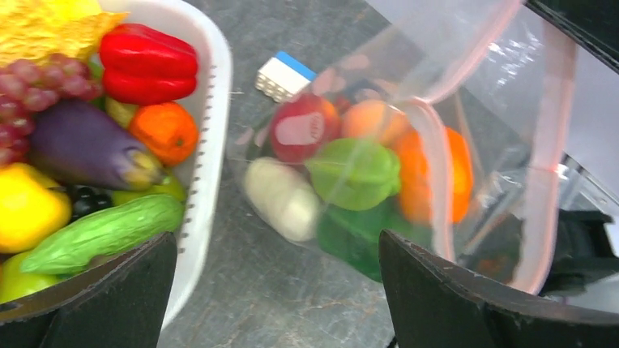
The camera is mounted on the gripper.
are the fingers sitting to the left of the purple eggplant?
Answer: no
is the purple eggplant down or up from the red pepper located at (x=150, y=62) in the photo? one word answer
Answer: down
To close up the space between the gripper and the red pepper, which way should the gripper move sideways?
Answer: left
